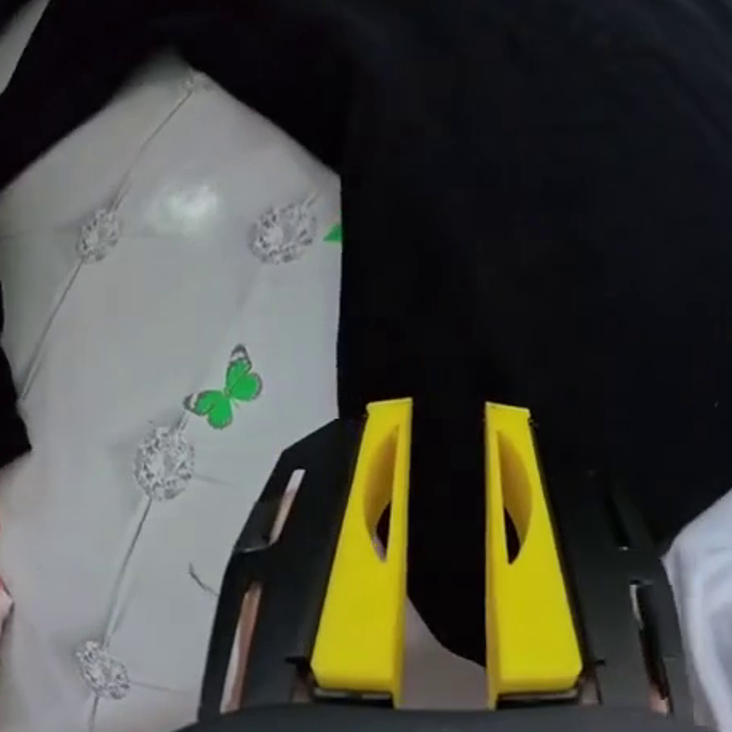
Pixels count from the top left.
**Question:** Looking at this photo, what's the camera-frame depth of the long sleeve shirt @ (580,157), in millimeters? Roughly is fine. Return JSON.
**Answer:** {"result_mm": 185}

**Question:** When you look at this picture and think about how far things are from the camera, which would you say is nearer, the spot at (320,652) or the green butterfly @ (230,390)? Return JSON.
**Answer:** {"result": "spot at (320,652)"}

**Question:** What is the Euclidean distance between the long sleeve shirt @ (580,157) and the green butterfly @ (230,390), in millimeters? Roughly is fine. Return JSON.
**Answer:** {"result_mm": 195}

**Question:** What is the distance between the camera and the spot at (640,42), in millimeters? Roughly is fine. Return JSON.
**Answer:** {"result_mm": 189}

